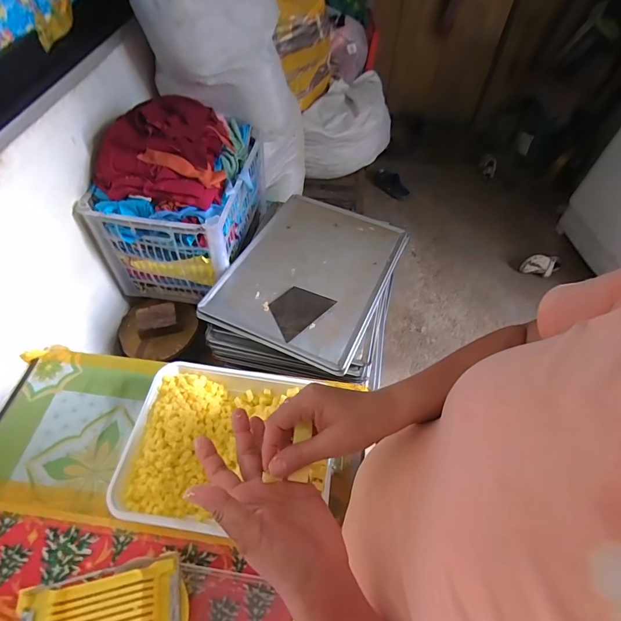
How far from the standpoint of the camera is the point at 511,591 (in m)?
0.179

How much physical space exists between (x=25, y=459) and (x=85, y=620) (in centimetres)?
25.4

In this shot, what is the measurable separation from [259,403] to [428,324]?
3.996ft

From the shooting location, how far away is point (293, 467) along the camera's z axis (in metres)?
0.313

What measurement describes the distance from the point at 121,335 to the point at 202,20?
0.725 metres

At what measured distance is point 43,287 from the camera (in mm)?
699

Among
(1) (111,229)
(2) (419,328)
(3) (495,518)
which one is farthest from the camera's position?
(2) (419,328)

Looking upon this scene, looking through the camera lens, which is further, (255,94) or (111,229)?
(255,94)

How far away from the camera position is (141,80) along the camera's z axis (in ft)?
2.780

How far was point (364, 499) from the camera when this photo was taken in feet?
1.127

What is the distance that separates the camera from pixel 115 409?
0.611m

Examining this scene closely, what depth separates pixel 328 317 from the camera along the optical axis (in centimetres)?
74.9

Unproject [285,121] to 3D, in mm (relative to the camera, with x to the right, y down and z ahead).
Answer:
(-71, -533, 1022)

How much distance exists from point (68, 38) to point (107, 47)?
2.72 inches

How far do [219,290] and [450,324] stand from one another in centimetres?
122.9

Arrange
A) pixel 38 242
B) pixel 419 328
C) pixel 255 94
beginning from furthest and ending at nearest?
pixel 419 328 > pixel 255 94 > pixel 38 242

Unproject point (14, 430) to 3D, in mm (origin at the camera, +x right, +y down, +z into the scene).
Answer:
(-476, 194, 585)

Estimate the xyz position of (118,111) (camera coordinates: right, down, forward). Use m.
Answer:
(-0.419, -0.434, 0.794)

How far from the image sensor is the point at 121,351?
3.021 feet

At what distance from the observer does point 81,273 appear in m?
0.783

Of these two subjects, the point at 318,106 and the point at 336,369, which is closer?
the point at 336,369

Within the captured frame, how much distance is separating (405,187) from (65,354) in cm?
203.4

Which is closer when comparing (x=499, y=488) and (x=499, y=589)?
(x=499, y=589)
